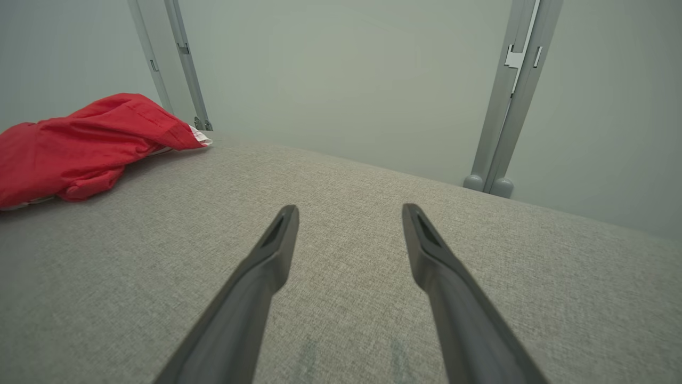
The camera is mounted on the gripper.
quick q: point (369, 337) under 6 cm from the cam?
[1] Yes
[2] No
2
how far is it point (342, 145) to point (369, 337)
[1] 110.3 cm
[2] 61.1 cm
2
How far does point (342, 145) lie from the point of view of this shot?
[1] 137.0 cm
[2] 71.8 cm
2
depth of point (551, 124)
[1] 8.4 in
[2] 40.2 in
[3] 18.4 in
3
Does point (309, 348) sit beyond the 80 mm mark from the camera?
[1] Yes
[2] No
1
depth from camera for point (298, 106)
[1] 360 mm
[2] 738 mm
2
